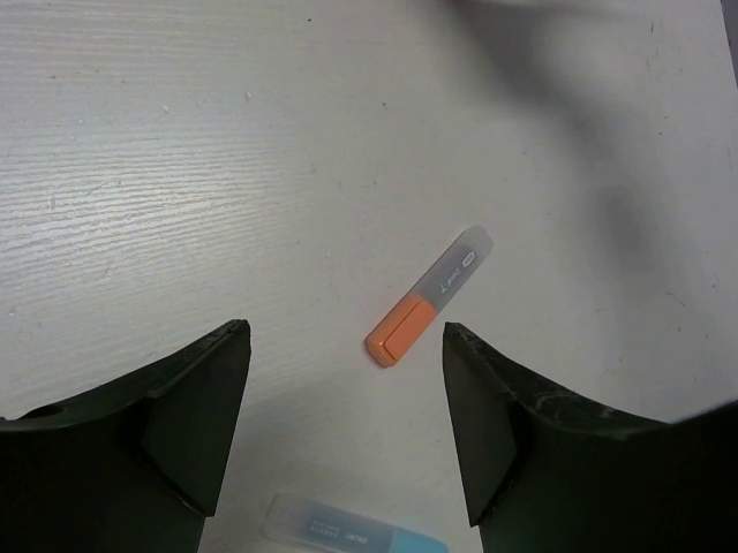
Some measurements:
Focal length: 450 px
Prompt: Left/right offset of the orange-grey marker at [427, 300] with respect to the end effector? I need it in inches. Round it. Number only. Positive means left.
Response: -2

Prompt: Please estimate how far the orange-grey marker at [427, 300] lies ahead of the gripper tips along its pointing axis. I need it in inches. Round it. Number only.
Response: 4

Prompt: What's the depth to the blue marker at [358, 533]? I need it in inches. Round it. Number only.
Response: 10

